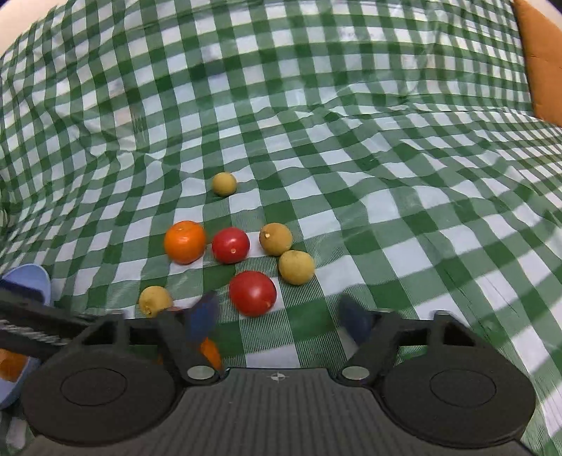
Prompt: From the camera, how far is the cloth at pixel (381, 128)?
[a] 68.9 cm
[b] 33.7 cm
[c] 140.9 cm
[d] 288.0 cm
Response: [b]

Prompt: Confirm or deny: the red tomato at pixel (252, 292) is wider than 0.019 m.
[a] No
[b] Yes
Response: [b]

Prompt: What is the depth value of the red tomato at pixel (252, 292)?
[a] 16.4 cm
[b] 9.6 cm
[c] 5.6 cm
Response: [a]

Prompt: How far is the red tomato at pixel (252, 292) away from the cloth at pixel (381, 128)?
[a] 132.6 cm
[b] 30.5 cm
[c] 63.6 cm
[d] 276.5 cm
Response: [b]

